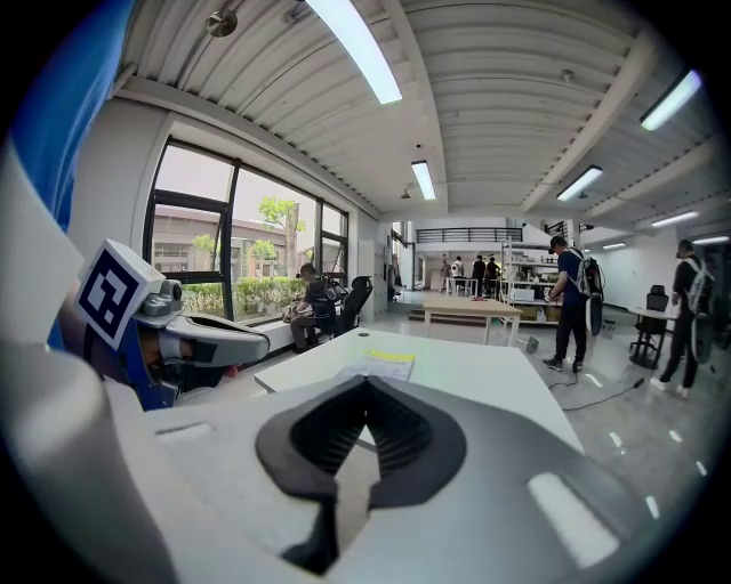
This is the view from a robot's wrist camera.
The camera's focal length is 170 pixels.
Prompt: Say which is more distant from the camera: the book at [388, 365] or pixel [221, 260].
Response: pixel [221, 260]

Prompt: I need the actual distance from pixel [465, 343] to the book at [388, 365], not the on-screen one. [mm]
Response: 417

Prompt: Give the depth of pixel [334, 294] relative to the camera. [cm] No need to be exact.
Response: 212

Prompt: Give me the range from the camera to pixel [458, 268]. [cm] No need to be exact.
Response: 487

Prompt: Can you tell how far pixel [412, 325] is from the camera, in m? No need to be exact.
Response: 3.58

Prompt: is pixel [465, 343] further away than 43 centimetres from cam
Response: yes

